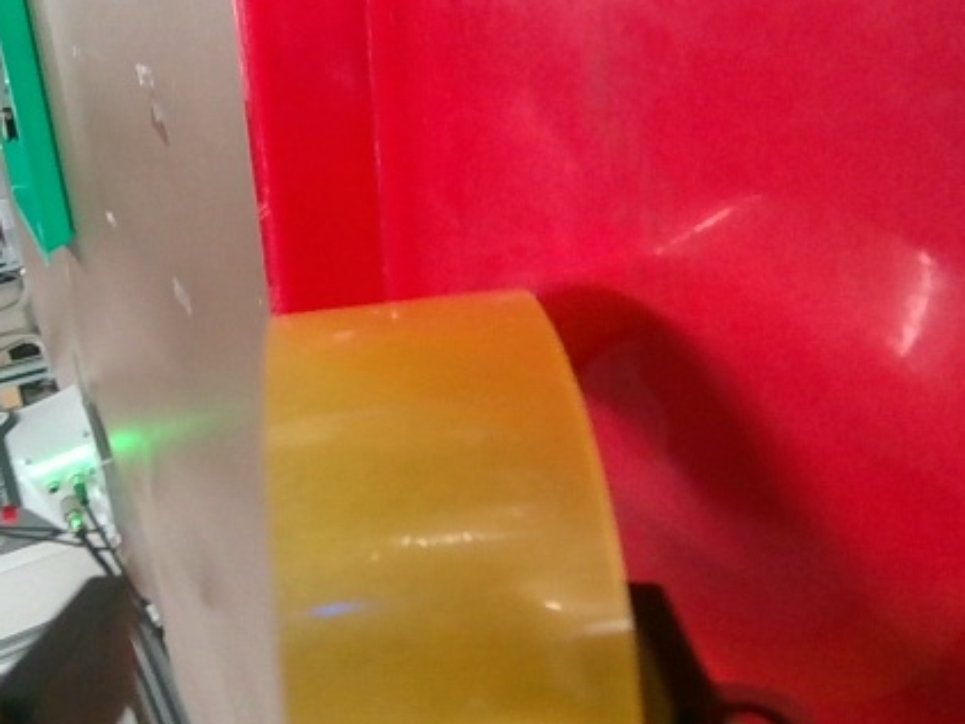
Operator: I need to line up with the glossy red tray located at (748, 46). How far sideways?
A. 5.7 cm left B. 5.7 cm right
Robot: B
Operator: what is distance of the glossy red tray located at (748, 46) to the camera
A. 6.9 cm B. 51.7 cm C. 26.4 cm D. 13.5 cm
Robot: D
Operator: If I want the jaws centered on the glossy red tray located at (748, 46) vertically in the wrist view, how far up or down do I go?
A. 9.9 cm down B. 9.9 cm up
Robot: B
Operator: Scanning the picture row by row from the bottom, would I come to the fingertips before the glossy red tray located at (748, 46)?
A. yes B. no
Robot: A
